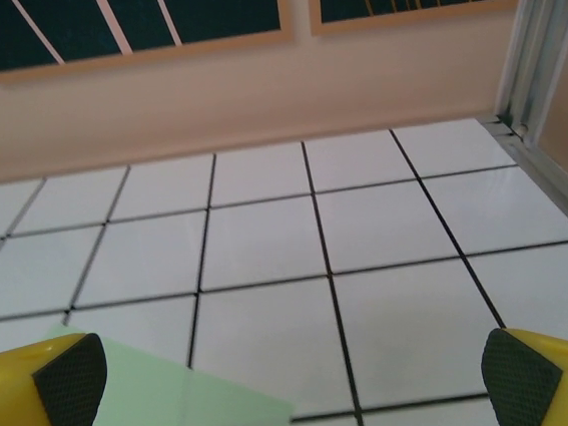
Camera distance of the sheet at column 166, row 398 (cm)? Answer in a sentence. The estimated depth of the sheet at column 166, row 398 from the camera is 24.1 cm.
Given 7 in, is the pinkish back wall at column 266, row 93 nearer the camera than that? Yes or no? no
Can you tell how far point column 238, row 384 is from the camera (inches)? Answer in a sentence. Relative to the camera, point column 238, row 384 sits at a depth of 9.5 in.
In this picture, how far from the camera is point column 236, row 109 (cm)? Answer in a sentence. From where the picture was taken, point column 236, row 109 is about 45.8 cm away.
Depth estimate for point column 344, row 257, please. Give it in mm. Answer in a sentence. Seen from the camera, point column 344, row 257 lies at a depth of 310 mm.
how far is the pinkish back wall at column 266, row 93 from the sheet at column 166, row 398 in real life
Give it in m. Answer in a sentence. The sheet at column 166, row 398 and the pinkish back wall at column 266, row 93 sit about 0.328 m from each other.
